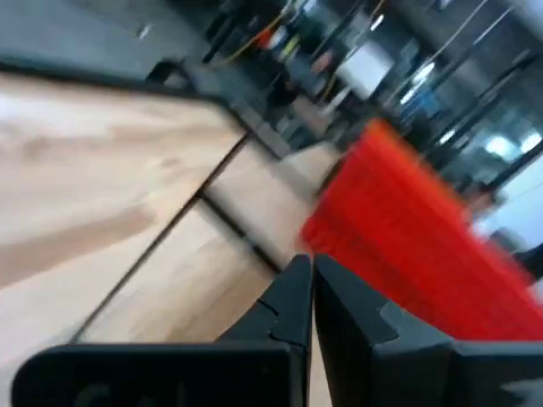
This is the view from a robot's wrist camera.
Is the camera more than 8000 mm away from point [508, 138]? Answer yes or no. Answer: no
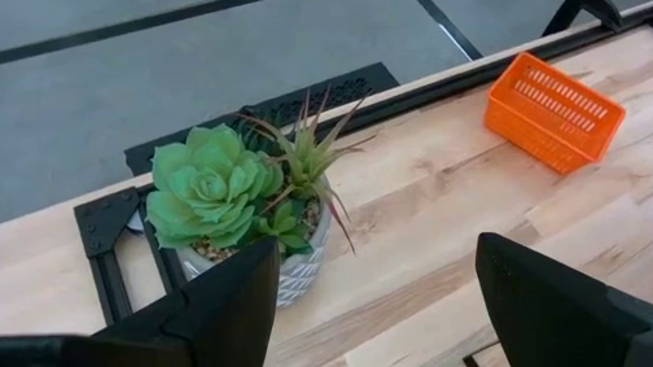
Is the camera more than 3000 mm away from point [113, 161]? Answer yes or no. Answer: no
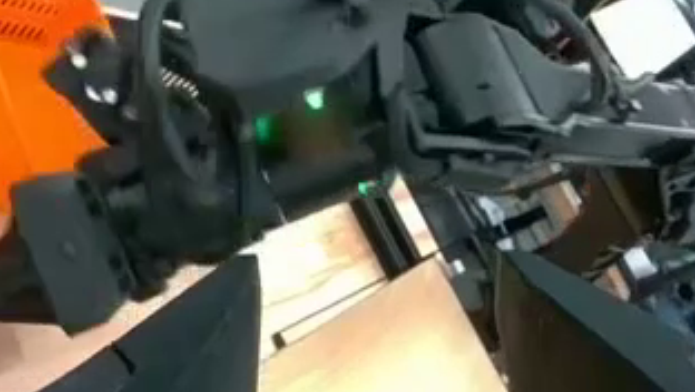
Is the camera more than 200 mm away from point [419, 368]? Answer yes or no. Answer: yes
